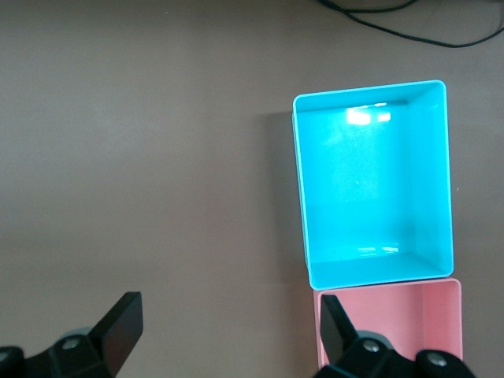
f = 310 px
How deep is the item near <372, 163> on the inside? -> 97 mm
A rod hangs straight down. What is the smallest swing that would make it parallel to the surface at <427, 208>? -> 3°
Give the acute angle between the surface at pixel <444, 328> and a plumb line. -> 4°
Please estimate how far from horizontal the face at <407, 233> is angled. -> 0°
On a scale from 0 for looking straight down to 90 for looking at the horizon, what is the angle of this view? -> 5°
